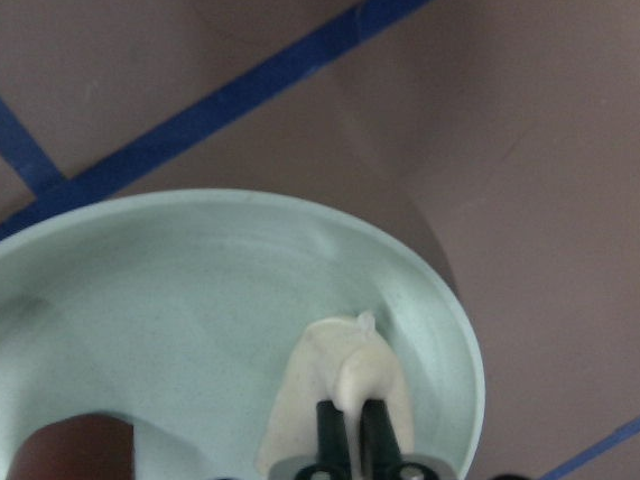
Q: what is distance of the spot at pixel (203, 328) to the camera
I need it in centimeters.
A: 17.1
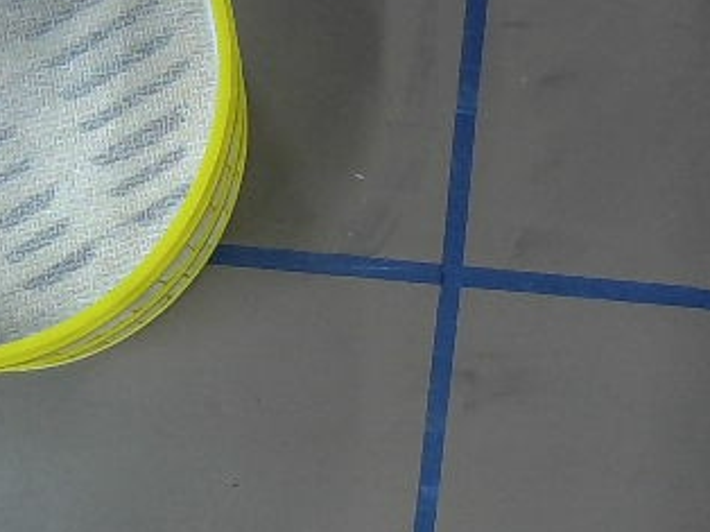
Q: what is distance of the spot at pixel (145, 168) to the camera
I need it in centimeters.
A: 40.7
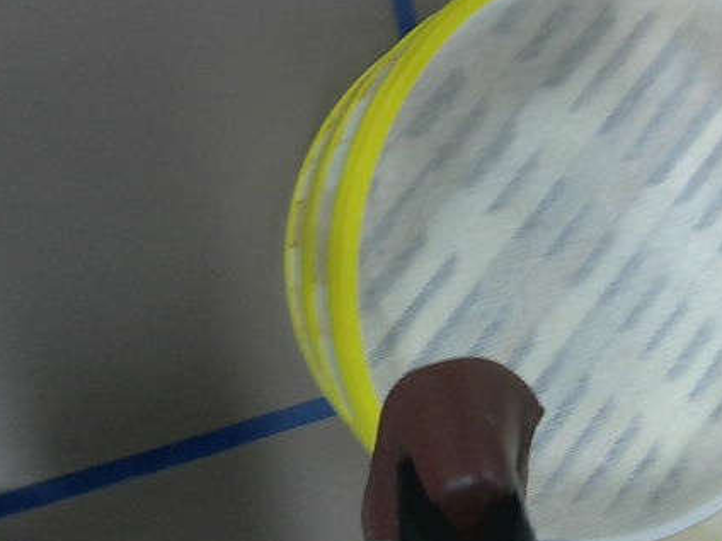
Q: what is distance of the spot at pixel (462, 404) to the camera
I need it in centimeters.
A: 14.4
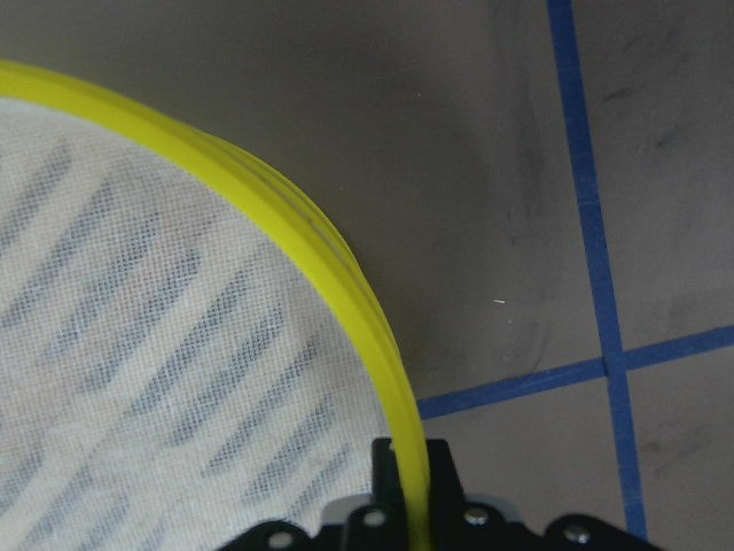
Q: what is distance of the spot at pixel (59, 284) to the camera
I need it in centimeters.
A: 14.8
